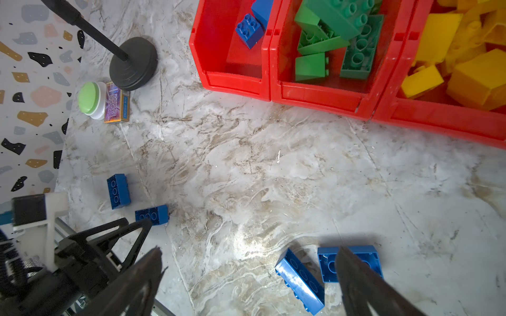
sideways and up-down TCP shift to the green brick seen at 359,56 - right 13.5 cm, up 9.2 cm
sideways and up-down TCP shift to the blue brick seen at 248,29 - right 0.3 cm, up 12.9 cm
the long blue lego seen at 157,213 L/R of the gripper - left
range to the green brick seen at 359,56 - 21.2 cm
forward reach from the jaw tips to the long blue lego seen at 157,213 - 18.9 cm
the blue brick seen at 248,29 approach depth from the gripper tips - 26.7 cm
